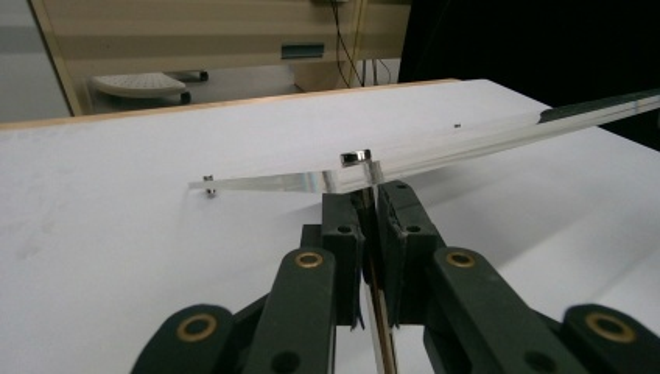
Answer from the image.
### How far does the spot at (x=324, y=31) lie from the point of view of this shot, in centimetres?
About 143.6 cm.

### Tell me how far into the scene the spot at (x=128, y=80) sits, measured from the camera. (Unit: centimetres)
Estimated at 158.9 cm.

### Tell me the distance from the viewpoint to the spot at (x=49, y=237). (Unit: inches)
Somewhere near 8.6 in.

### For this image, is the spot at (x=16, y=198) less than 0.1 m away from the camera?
nope

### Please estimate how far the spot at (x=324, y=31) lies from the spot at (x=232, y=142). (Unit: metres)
Close to 1.257 m.

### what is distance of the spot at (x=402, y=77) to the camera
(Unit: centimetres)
About 154.5 cm.

